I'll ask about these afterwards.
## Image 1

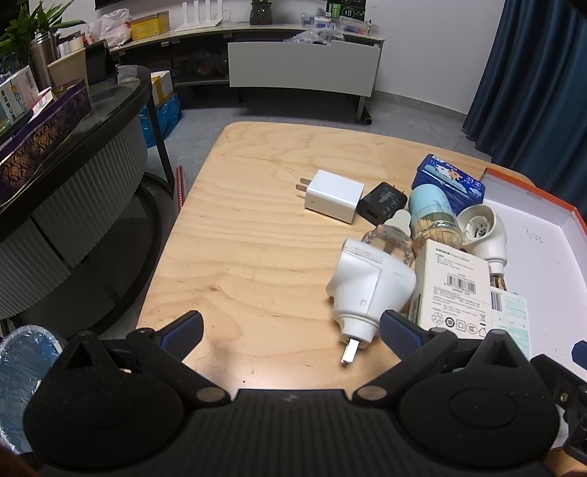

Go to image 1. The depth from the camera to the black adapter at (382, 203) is 250 mm.
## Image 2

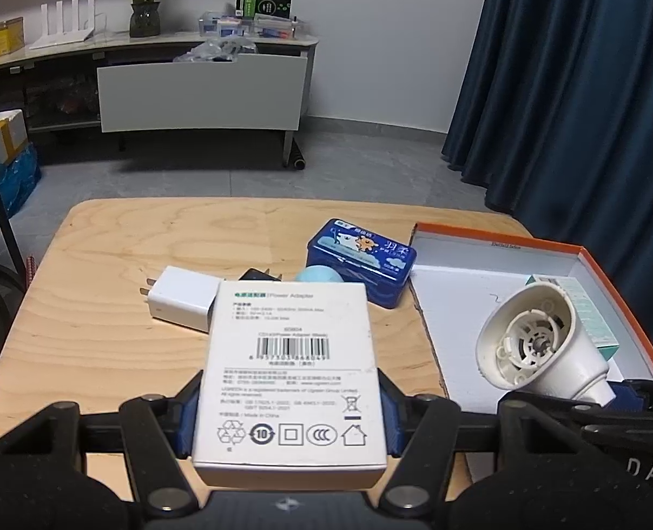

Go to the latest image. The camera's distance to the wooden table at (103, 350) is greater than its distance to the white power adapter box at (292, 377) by 132 mm.
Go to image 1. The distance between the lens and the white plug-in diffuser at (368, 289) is 161 mm.
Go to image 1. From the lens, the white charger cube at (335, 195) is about 244 mm away.
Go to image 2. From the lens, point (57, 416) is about 75 mm away.
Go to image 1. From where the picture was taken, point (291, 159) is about 322 mm away.
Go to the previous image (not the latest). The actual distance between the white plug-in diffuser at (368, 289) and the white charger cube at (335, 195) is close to 111 mm.
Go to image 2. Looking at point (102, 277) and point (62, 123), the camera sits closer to point (102, 277).
